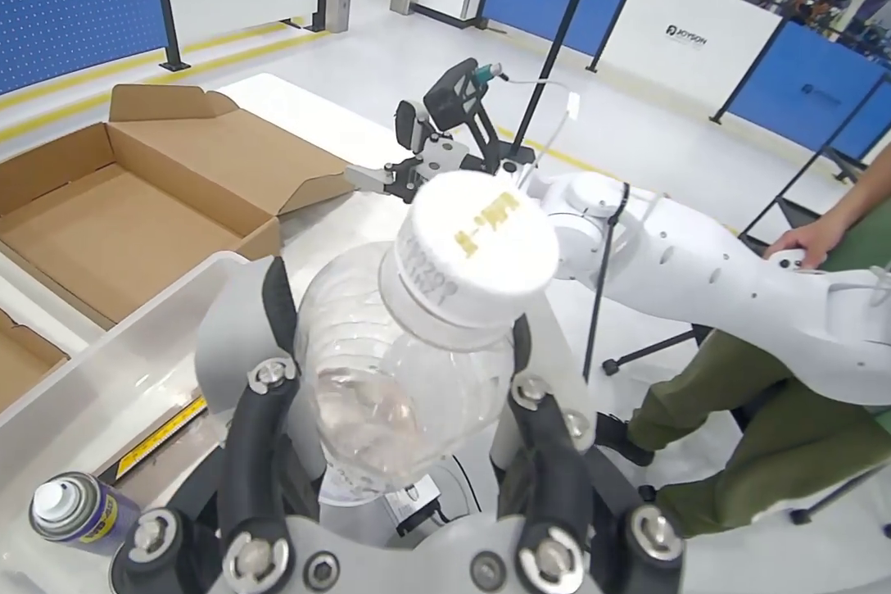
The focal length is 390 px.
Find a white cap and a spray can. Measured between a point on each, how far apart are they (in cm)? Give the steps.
White cap: pixel (477, 247), depth ≈ 7.8 cm
Spray can: pixel (76, 509), depth ≈ 23.3 cm
Offset in the image plane ≈ 27.1 cm
Depth offset = 23.3 - 7.8 = 15.5 cm
Straight-line distance = √(offset in the image plane² + depth offset²) = √(27.1² + 15.5²) = 31.2 cm
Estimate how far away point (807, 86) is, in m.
3.49
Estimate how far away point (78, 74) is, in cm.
208.2
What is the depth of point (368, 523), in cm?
37.0
